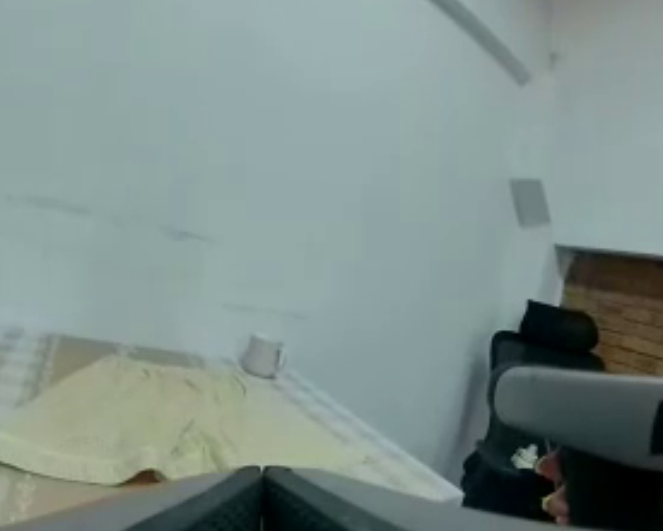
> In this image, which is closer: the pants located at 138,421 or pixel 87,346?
pants located at 138,421
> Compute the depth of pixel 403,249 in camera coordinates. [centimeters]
119.7
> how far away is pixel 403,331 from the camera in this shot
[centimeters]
123.4
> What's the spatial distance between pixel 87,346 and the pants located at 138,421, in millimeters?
325
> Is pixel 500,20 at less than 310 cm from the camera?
yes
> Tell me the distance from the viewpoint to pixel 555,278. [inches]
61.7
